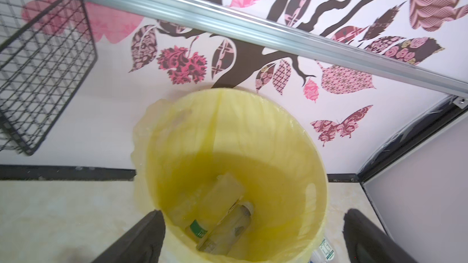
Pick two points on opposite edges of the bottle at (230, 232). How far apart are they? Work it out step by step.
Physical size ≈ 5.6 cm
Edges: (220, 222), (237, 239)
Apparent size = √((237 − 220)² + (239 − 222)²) = 24 px
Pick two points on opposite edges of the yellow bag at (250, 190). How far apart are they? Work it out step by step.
Physical size ≈ 24.9 cm
Edges: (135, 190), (327, 190)
Apparent size = 327 − 135 = 192 px
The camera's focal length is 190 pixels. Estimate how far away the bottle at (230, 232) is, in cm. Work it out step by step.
Distance = focal length × physical size / apparent size = 190 × 5.6 / 24 = 44.3 cm
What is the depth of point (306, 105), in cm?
48.6
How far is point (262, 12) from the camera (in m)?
0.30
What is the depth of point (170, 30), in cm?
30.2
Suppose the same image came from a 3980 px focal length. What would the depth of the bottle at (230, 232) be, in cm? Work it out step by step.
Distance = focal length × physical size / apparent size = 3980 × 5.6 / 24 = 928.7 cm
